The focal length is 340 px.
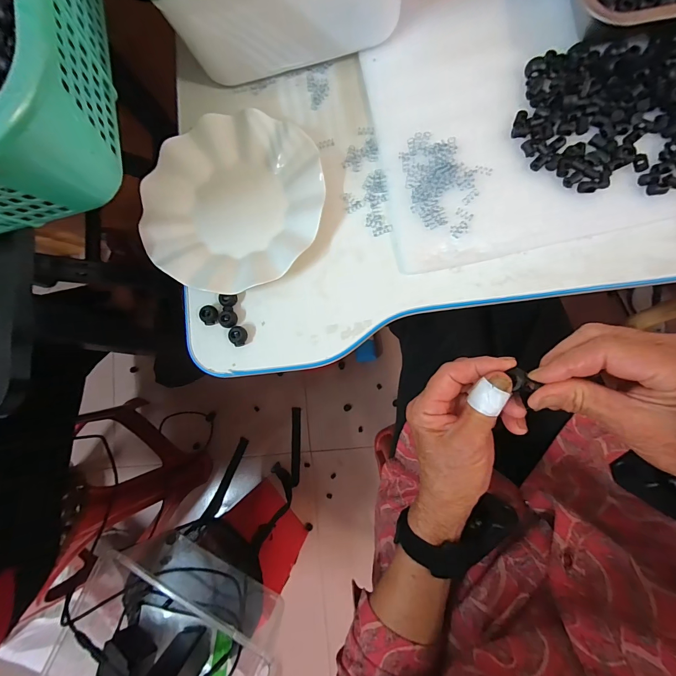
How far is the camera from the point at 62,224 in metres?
0.400

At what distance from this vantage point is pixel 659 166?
11.61 inches

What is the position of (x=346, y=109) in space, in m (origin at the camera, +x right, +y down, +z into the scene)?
(0.008, -0.241, 0.353)

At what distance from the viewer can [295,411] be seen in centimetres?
97.7

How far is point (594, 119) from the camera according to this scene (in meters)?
0.306

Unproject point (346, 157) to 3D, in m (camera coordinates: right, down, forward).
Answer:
(0.008, -0.186, 0.345)

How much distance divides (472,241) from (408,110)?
146 millimetres

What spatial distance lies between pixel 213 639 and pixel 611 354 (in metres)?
0.769

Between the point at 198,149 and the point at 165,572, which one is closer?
the point at 198,149

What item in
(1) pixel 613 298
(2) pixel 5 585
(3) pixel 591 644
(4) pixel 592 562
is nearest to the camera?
(3) pixel 591 644

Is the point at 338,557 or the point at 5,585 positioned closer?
the point at 5,585

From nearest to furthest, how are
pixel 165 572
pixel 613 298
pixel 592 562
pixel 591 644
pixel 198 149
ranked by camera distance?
pixel 591 644 < pixel 592 562 < pixel 198 149 < pixel 165 572 < pixel 613 298

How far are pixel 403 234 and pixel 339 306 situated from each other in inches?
3.63

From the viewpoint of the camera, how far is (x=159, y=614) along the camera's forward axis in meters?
0.618

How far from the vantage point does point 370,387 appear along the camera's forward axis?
37.27 inches

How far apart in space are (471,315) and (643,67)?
0.280m

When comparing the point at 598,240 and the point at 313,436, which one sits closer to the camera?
the point at 598,240

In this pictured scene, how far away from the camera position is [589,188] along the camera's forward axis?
299mm

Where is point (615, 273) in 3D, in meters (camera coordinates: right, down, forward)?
(0.252, -0.058, 0.305)

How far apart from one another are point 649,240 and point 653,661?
318 mm

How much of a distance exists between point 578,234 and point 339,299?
0.747 ft

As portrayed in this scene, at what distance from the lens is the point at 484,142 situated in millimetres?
319

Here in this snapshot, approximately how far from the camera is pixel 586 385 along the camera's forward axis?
0.220m
